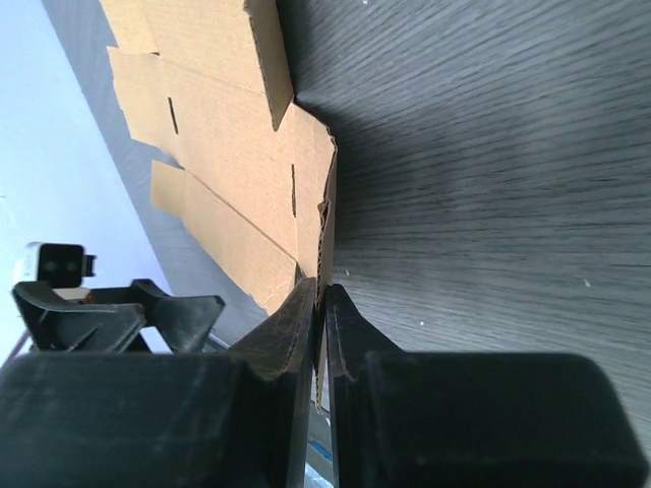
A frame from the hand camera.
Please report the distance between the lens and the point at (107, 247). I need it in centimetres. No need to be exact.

71 centimetres

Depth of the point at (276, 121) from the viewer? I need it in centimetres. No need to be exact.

19 centimetres

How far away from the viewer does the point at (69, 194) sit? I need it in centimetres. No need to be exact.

68 centimetres

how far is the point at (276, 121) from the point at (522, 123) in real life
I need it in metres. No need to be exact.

0.11 metres

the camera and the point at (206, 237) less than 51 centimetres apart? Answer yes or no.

yes

